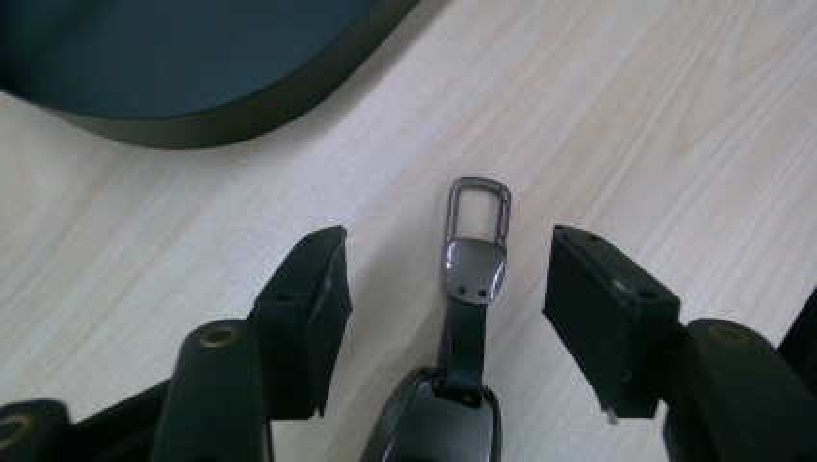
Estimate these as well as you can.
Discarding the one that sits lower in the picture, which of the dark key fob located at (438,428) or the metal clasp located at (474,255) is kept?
the metal clasp
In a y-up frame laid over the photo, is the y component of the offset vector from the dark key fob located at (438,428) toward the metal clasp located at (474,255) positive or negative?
positive
